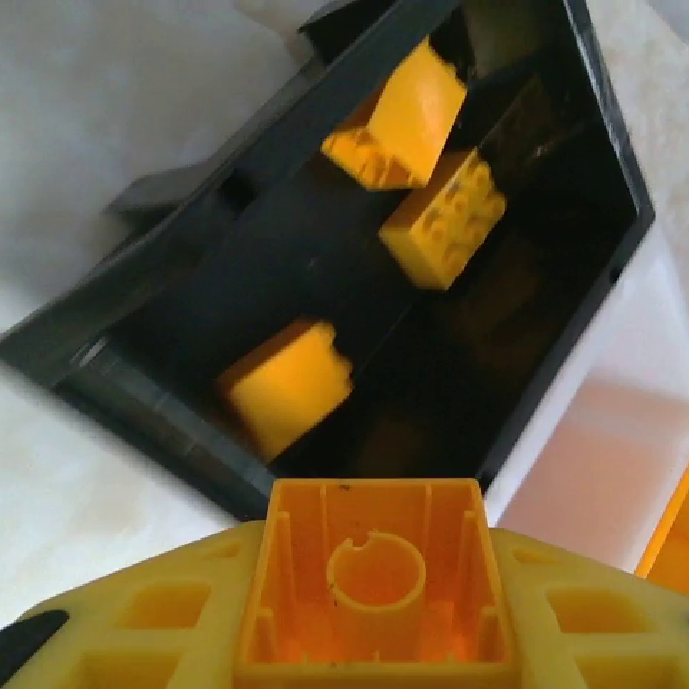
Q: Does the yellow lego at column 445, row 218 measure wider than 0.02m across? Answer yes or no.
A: yes
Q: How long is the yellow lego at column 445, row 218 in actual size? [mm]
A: About 54mm, I think.
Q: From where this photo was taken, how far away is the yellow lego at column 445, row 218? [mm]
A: Estimated at 221mm.
